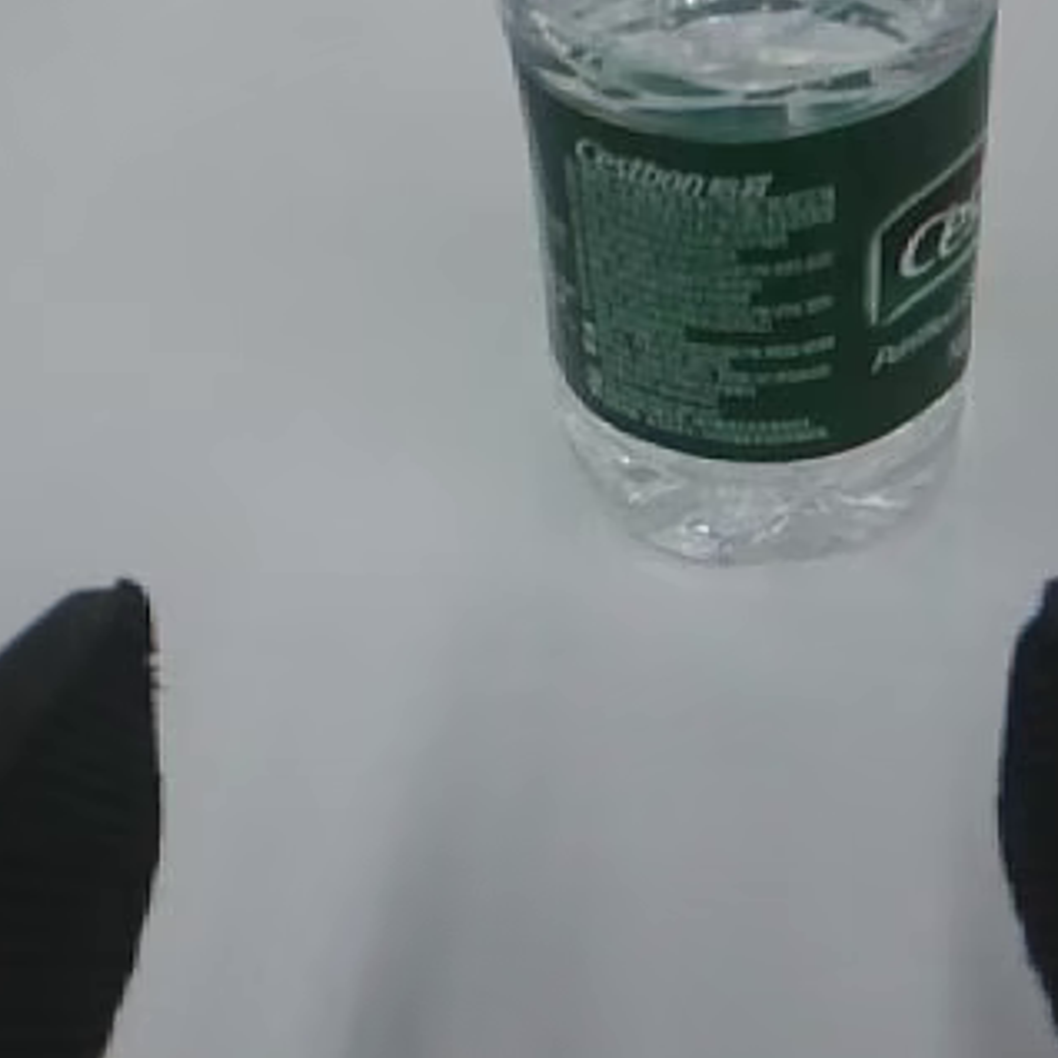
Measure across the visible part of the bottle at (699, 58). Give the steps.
True span ≈ 5.4 cm
Endpoints: (514, 58), (989, 58)
Span in the image = 989 - 514 = 475 px
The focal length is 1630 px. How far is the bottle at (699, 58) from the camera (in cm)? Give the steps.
Distance from the camera = focal length · true span / span in the image = 1630 · 5.4 / 475 = 18.5 cm
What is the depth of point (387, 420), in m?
0.260
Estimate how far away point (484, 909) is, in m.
0.201
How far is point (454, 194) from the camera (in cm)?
29.8
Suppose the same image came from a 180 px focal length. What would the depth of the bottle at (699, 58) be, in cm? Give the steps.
Distance from the camera = focal length · true span / span in the image = 180 · 5.4 / 475 = 2.0 cm
